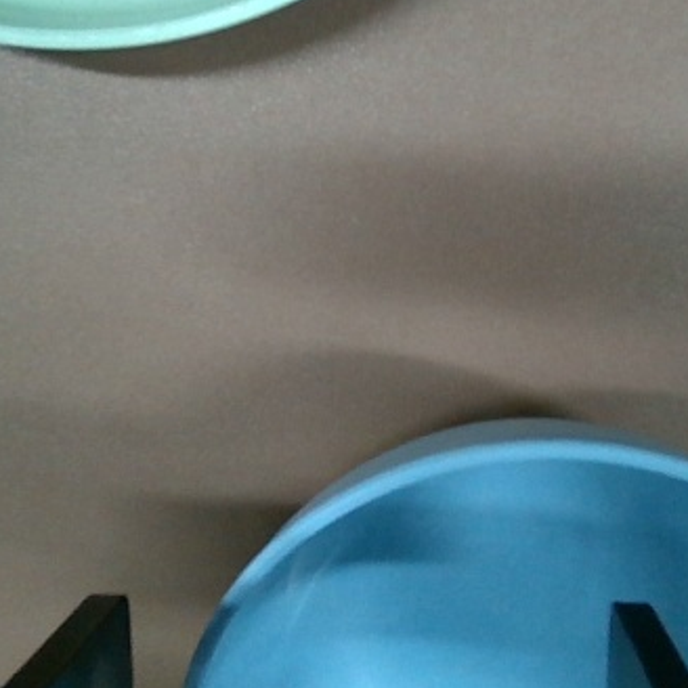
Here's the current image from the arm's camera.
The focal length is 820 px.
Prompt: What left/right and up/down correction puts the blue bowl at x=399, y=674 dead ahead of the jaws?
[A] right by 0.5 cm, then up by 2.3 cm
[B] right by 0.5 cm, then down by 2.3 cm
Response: [B]

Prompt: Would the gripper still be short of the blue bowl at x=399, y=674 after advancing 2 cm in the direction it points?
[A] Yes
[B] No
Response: [A]

